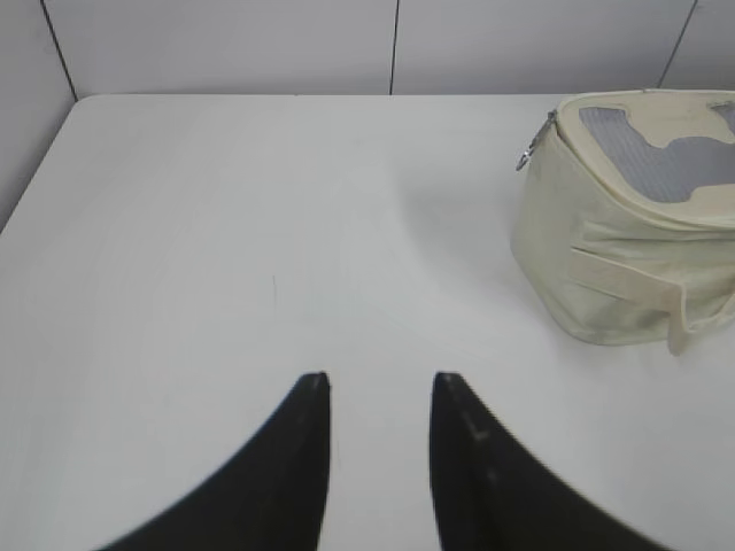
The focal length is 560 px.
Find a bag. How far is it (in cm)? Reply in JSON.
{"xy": [620, 253], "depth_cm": 35.8}
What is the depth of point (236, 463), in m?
0.082
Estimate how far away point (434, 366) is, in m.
0.394
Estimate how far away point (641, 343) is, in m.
0.421
